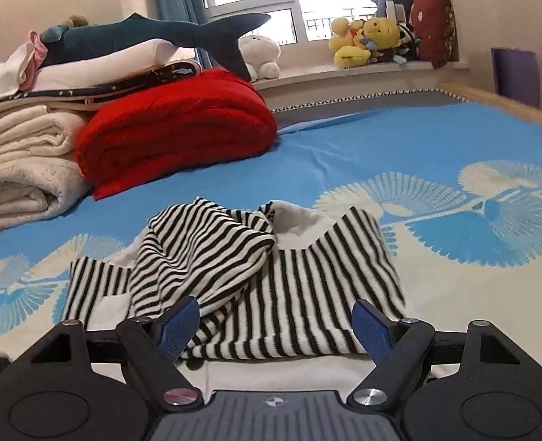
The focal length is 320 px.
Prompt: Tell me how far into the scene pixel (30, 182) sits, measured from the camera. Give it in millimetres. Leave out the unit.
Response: 804

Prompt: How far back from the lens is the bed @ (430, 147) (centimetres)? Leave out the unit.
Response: 70.7

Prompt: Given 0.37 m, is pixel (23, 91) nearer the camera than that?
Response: nope

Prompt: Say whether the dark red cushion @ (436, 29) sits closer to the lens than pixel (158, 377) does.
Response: nope

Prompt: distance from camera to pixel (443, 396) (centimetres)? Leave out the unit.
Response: 5.1

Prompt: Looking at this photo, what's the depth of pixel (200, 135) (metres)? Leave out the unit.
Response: 0.841

